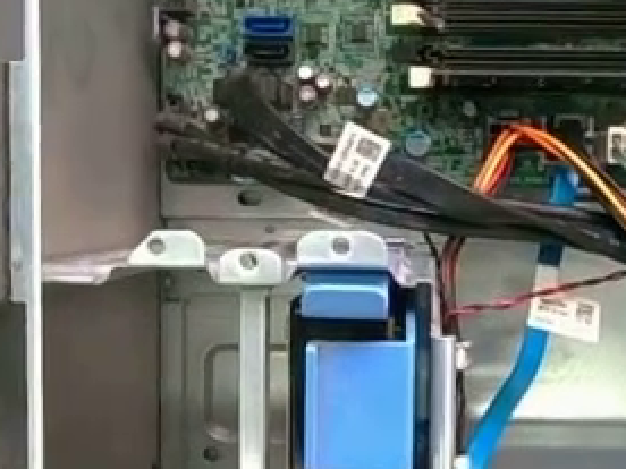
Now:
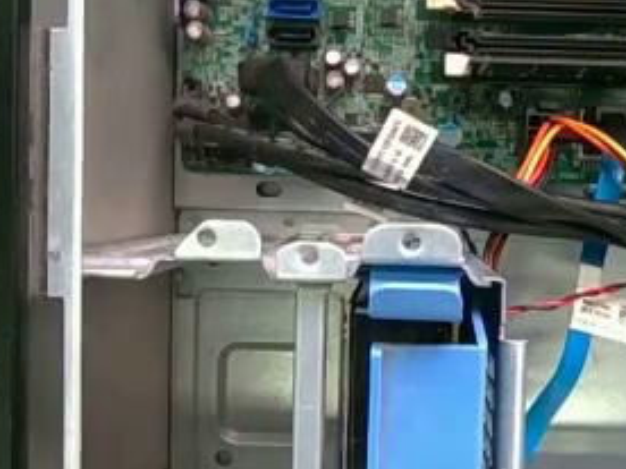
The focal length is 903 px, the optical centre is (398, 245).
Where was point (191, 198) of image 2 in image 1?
[177, 207]
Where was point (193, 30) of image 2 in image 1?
[173, 49]
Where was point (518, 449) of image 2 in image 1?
[449, 437]
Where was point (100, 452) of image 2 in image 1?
[84, 446]
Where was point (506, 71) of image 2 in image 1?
[469, 82]
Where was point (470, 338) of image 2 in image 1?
[401, 335]
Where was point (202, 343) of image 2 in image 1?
[190, 345]
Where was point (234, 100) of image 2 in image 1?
[213, 115]
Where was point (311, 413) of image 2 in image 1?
[255, 406]
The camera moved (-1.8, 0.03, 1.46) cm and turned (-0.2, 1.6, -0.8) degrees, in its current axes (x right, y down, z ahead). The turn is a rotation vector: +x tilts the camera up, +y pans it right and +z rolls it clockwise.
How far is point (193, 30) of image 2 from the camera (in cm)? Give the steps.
Same point in image 1: (173, 49)
Lens distortion: small
With the camera's turn undone = (173, 49) rotated by (0.2, -1.6, 0.8) degrees = (149, 41)
Parallax in x = 149 − 193 = -44 px
Pixels from centre = 149 − 398 = -249 px
Depth = (focal length × move right − pixels from centre × move ahead) ÷ parallax = (903 × (-1.8) − (-249) × 1.46) ÷ (-44) = (-1625.4 − (-363.54)) ÷ (-44) = -1261.86 ÷ (-44) = 28.7 cm
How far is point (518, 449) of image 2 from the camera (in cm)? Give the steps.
Same point in image 1: (449, 437)
Lens distortion: small
With the camera's turn undone = (449, 437) rotated by (0.2, -1.6, 0.8) degrees = (421, 434)
Parallax in x = 421 − 518 = -97 px
Pixels from centre = 421 − 398 = 23 px
Depth = (focal length × move right − pixels from centre × move ahead) ÷ parallax = (903 × (-1.8) − 23 × 1.46) ÷ (-97) = (-1625.4 − 33.58) ÷ (-97) = -1658.98 ÷ (-97) = 17.1 cm
